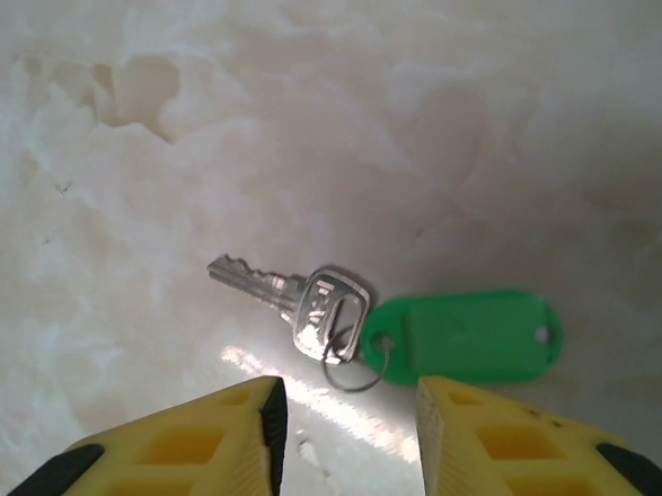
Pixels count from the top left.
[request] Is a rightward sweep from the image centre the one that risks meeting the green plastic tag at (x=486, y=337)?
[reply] yes
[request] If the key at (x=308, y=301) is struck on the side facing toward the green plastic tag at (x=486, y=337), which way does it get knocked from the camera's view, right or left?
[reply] left
